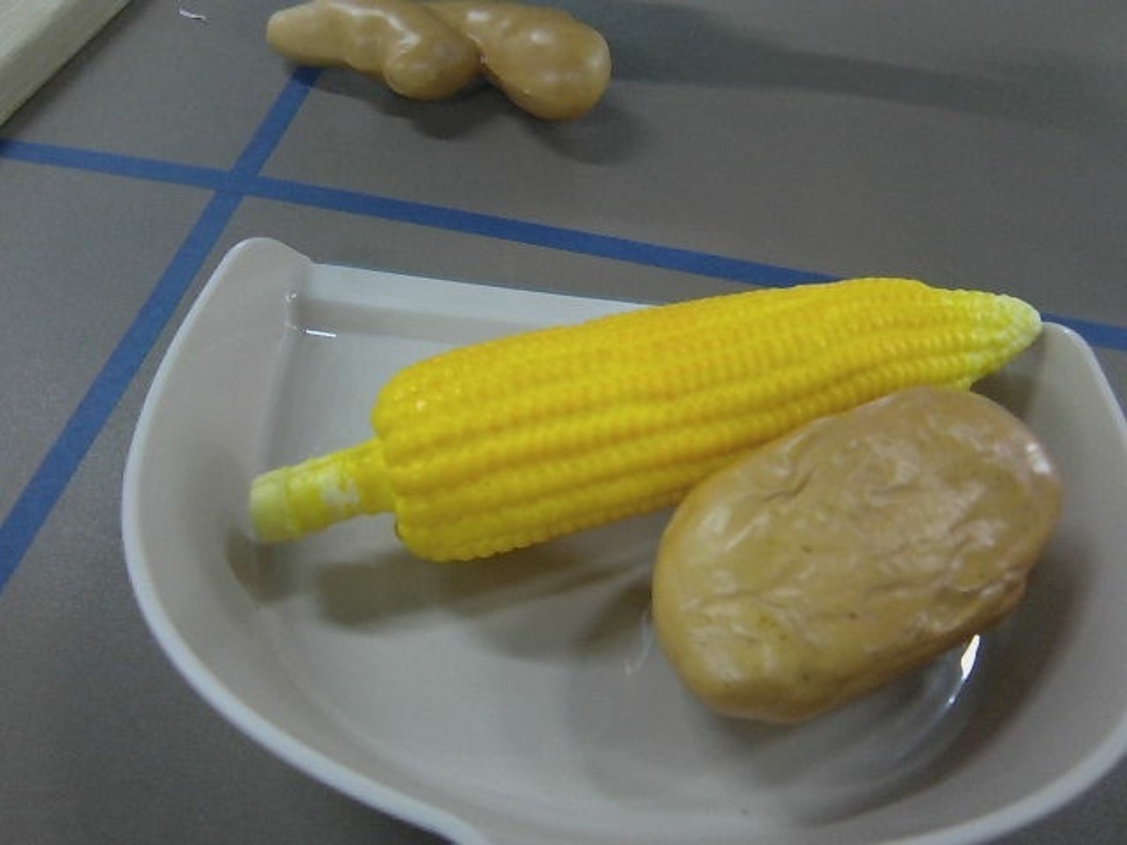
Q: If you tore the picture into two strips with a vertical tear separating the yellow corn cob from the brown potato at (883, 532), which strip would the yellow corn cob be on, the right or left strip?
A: left
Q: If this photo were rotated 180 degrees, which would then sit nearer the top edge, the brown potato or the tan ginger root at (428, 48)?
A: the brown potato
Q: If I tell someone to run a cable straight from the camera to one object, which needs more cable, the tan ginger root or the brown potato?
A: the tan ginger root
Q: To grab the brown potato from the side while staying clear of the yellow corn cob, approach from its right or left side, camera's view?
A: right
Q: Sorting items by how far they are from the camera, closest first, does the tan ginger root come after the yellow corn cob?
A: yes
